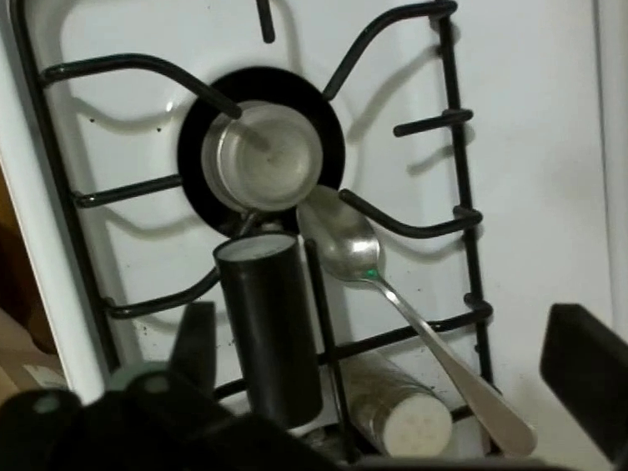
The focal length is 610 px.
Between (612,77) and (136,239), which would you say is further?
(612,77)

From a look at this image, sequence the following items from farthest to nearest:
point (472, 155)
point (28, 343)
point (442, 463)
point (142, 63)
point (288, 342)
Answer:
point (28, 343), point (472, 155), point (142, 63), point (288, 342), point (442, 463)

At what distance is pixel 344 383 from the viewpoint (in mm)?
358

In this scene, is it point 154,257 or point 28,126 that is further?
point 154,257

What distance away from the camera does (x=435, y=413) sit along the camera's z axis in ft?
1.04

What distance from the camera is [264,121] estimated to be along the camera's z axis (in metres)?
0.34

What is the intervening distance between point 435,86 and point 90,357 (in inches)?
10.04

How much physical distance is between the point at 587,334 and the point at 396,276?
257 millimetres

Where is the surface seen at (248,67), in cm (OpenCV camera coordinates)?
(-3.7, -9.3, 34.2)

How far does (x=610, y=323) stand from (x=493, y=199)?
5.26 inches

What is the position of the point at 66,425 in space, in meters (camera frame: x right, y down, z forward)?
(-0.041, 0.032, 0.097)

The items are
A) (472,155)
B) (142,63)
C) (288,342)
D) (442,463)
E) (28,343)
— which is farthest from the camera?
(28,343)

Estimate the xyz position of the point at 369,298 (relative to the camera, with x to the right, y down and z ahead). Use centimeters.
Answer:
(3.5, 4.1, 39.4)

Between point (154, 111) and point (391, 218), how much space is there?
15.1 centimetres

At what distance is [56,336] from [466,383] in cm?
22.7

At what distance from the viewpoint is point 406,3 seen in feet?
1.21

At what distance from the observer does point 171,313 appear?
0.35 m

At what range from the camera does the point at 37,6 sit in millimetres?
300

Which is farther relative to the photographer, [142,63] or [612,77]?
[612,77]

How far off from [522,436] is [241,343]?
175mm

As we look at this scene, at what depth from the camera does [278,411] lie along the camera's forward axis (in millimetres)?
293

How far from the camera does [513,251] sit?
40.7 cm

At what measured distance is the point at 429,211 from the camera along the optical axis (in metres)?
0.40
